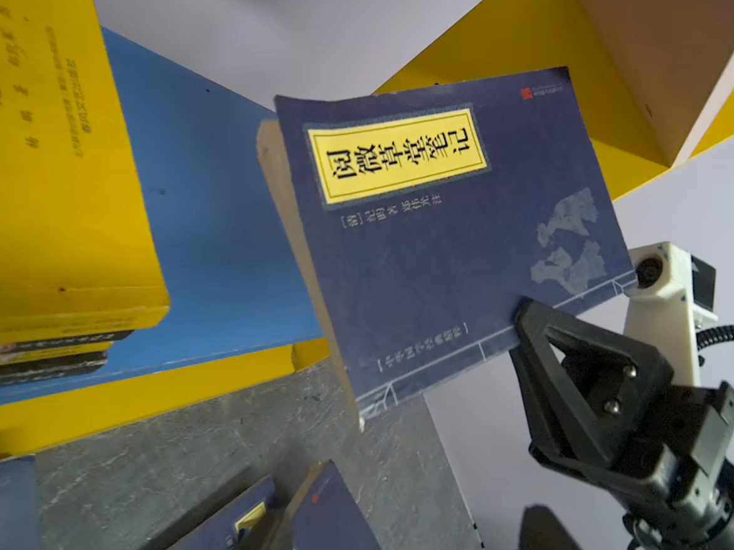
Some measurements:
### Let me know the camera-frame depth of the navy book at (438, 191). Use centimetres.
18.7 cm

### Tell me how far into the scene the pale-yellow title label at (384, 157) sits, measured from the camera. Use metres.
0.179 m

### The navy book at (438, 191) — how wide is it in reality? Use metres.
0.116 m

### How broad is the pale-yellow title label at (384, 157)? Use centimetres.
2.9 cm

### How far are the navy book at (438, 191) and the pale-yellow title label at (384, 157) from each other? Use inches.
1.1 in

